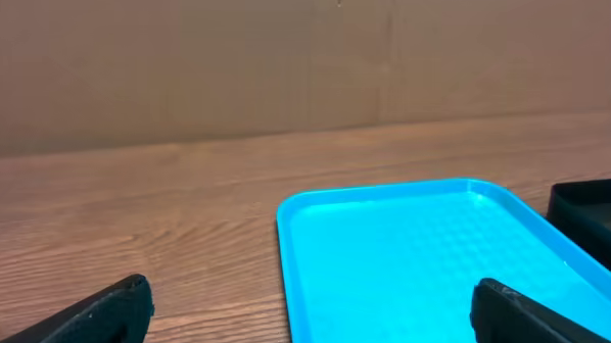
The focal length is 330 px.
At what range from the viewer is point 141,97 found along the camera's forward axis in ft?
1.792

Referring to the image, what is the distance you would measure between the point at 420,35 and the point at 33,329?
655mm

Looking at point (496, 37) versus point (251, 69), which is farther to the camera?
point (496, 37)

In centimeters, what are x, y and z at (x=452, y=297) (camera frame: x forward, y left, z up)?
(29.4, -13.3, -11.4)

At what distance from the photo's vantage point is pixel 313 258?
0.337m

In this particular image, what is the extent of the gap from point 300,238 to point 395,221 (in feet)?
0.381

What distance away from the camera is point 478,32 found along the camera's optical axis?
0.619 m

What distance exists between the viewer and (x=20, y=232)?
0.375 m

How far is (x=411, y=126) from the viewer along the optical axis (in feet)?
2.196

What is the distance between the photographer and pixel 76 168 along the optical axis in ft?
1.653

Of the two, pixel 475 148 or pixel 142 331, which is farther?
pixel 475 148

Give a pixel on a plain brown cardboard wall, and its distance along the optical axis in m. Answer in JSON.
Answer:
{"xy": [289, 61], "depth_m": 0.567}

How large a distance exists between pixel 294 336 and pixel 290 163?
0.307 meters

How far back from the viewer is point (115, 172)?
0.498 meters

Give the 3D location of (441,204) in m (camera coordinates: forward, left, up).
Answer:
(0.420, -0.175, -0.043)

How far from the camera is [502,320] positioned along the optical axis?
0.262ft

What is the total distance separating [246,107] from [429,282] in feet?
1.378

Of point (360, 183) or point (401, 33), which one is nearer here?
point (360, 183)
